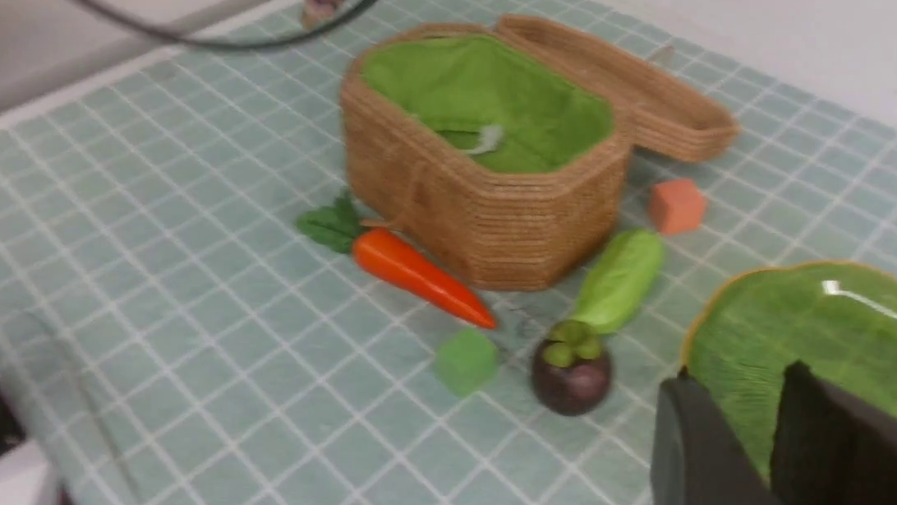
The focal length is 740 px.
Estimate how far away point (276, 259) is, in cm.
69.4
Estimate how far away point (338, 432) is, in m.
0.56
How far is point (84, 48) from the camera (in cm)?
98.4
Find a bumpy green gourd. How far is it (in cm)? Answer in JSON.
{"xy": [621, 277], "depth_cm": 60.6}
